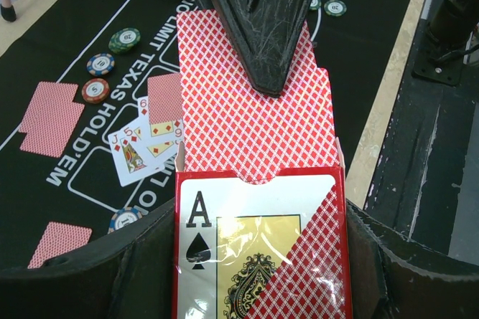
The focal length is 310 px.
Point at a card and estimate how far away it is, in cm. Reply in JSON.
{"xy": [243, 221], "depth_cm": 11.1}
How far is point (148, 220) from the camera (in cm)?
9.9
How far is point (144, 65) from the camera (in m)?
0.499
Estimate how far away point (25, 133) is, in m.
0.449
